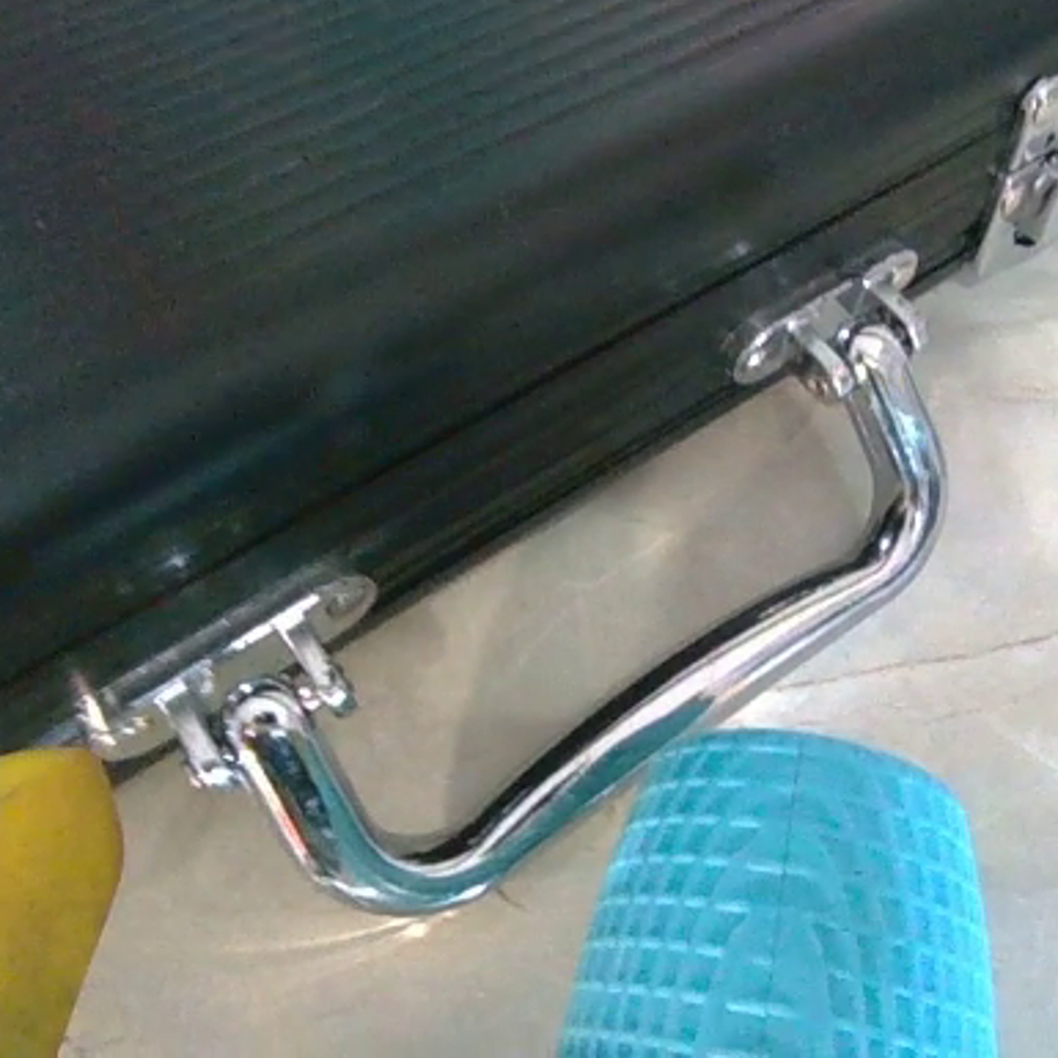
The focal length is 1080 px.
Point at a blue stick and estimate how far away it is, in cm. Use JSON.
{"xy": [779, 897], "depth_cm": 9.9}
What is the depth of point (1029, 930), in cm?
13.7
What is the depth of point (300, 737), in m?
0.12
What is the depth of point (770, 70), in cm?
13.8
